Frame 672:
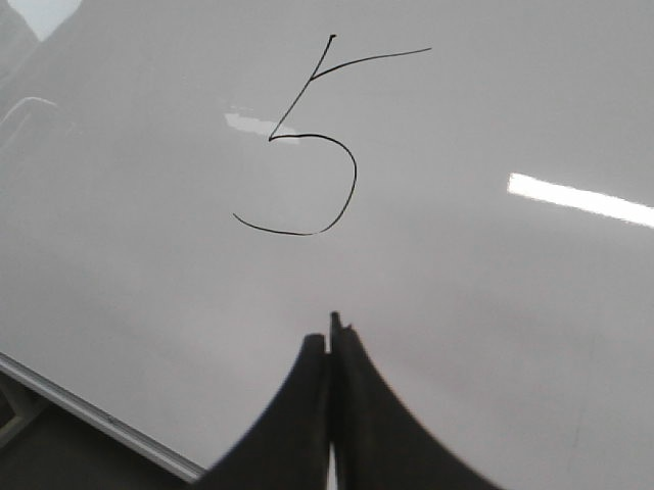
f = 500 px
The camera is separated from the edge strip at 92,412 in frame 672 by 429 mm.
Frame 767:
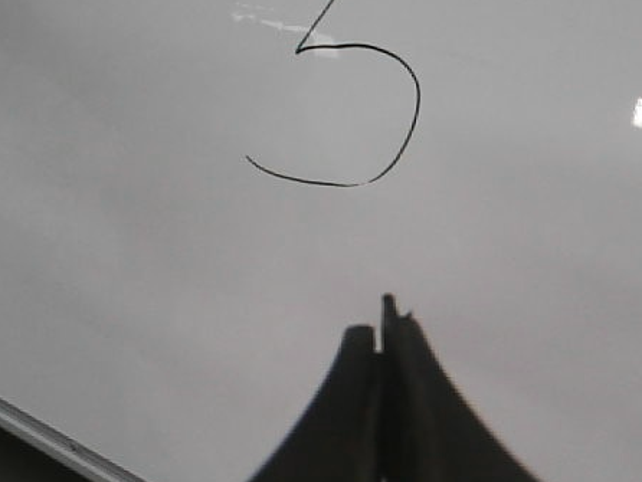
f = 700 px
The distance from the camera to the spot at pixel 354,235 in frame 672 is 364 mm.
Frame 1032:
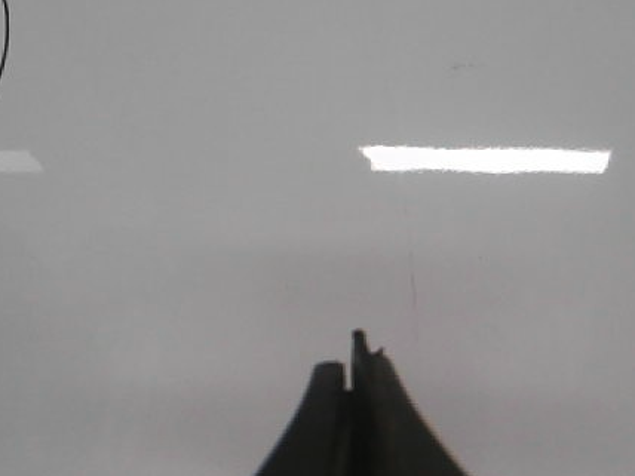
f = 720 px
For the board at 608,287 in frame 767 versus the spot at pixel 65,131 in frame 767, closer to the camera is the board at 608,287 in frame 767.
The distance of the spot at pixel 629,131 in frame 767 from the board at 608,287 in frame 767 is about 72 mm.
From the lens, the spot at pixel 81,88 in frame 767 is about 470 mm away.
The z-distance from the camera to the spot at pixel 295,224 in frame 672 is 383 mm.
